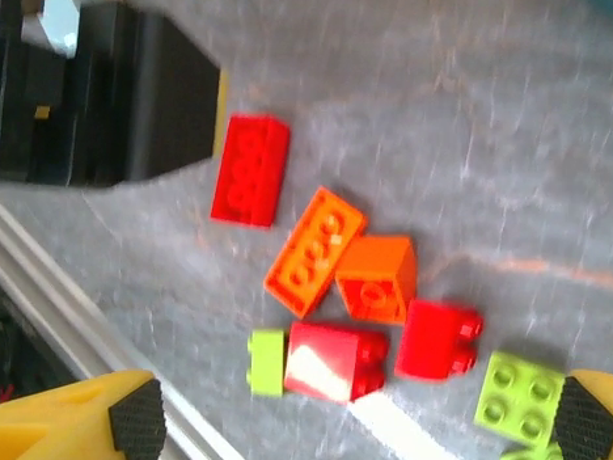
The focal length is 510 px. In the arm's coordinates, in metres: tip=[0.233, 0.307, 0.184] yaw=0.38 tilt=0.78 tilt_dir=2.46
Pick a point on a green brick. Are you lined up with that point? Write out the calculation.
Green brick: at (520, 393)
Going straight down, the gripper lands at: (514, 342)
Error right in the image ≈ 0.004 m
Error up in the image ≈ -0.020 m
Image right, in the arm's axes = (cos(yaw), sin(yaw)) = (cos(0.38), sin(0.38)) = (0.929, 0.371)
Image up, in the arm's axes = (-sin(yaw), cos(yaw)) = (-0.371, 0.929)
Move = error right × image right + error up × image up = 0.004 × (0.929, 0.371) + (-0.020) × (-0.371, 0.929) = (0.011, -0.017) m
Goal = tip + move = (0.233, 0.307) + (0.011, -0.017) = (0.244, 0.290) m
Length of the move = √(0.011² + (-0.017)²) = 0.02025 m
Lined up (within 0.02 m)? 0.02025 ≥ 0.02, so no
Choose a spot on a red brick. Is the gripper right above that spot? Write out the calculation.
Red brick: at (335, 361)
Going straight down, the gripper lands at: (514, 342)
Error right in the image ≈ -0.078 m
Error up in the image ≈ -0.009 m
Image right, in the arm's axes = (cos(yaw), sin(yaw)) = (cos(0.38), sin(0.38)) = (0.929, 0.371)
Image up, in the arm's axes = (-sin(yaw), cos(yaw)) = (-0.371, 0.929)
Move = error right × image right + error up × image up = -0.078 × (0.929, 0.371) + (-0.009) × (-0.371, 0.929) = (-0.069, -0.037) m
Goal = tip + move = (0.233, 0.307) + (-0.069, -0.037) = (0.164, 0.270) m
Length of the move = √((-0.069)² + (-0.037)²) = 0.078 m
Lined up (within 0.02 m)? 0.078 ≥ 0.02, so no
